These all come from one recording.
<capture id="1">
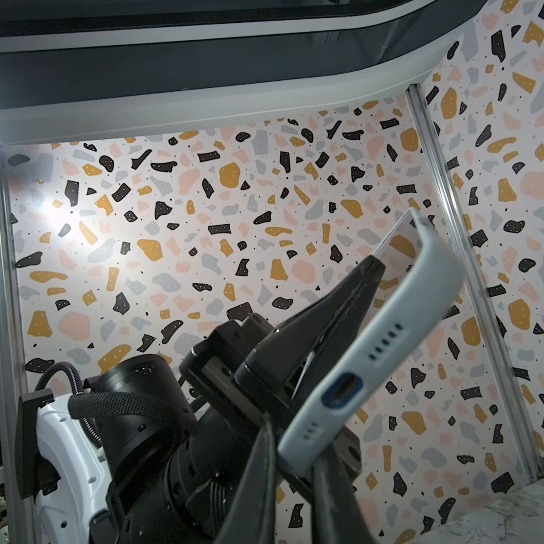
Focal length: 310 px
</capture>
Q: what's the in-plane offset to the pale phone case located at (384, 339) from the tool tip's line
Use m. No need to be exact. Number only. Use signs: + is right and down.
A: [0.02, -0.05]
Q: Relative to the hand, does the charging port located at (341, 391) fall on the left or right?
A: right
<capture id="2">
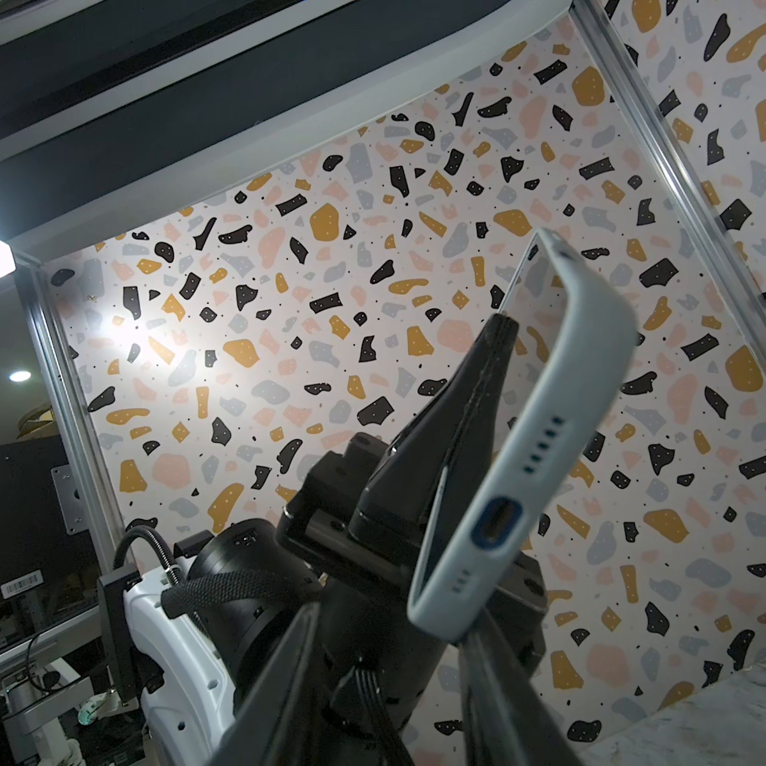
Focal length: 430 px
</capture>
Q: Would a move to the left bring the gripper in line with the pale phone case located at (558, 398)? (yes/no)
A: no
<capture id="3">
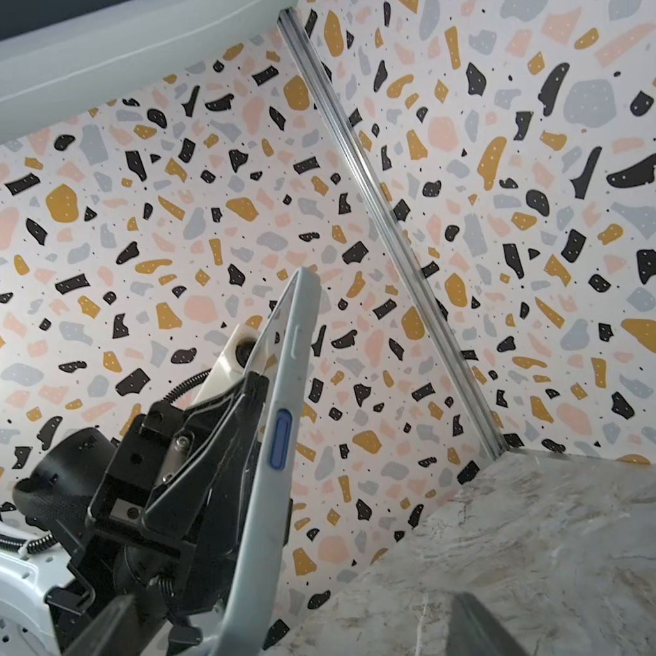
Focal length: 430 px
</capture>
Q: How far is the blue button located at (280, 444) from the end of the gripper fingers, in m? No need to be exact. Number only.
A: 0.04
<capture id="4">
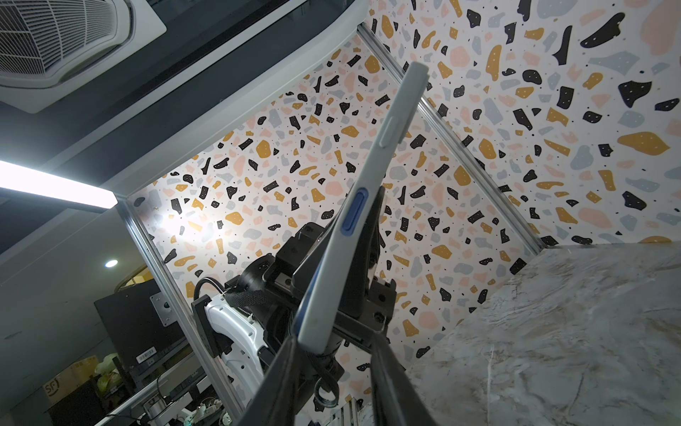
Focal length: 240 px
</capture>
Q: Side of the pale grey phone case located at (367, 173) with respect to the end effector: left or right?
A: right
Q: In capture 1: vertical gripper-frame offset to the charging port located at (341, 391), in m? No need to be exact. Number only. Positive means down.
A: -0.03
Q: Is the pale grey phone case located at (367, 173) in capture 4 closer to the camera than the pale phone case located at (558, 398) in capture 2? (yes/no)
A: no
